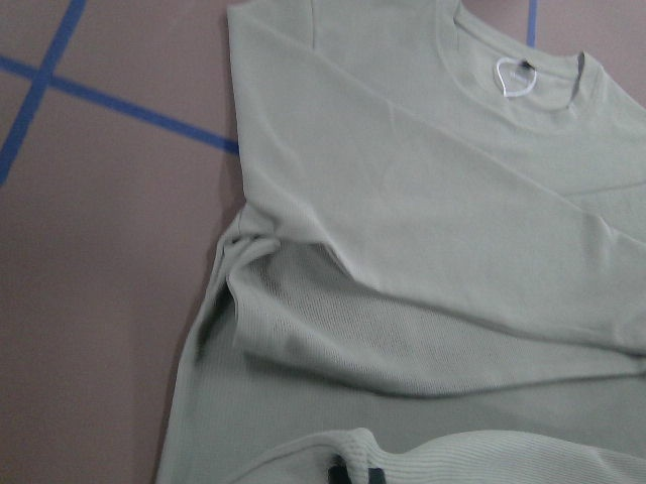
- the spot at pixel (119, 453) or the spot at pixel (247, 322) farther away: spot at pixel (247, 322)
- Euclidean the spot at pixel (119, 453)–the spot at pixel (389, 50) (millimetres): 381
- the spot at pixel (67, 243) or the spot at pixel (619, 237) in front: spot at pixel (67, 243)
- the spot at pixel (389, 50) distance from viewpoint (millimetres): 426
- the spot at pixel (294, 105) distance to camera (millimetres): 380
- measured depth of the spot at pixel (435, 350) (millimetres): 368
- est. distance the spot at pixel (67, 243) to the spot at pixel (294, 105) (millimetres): 197
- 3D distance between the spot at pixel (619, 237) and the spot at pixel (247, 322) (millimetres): 376
